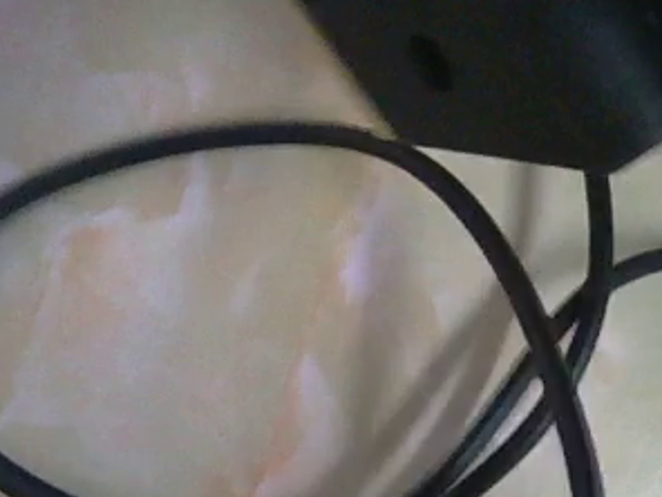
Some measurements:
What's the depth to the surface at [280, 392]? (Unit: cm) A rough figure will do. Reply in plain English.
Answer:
That's 12 centimetres.
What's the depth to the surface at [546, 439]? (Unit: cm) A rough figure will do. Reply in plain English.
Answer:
That's 12 centimetres.
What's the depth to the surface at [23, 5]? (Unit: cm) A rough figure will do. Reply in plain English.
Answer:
That's 13 centimetres.
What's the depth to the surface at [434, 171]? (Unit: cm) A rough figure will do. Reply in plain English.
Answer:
That's 12 centimetres.
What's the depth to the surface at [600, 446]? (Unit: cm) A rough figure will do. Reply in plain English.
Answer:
That's 12 centimetres.
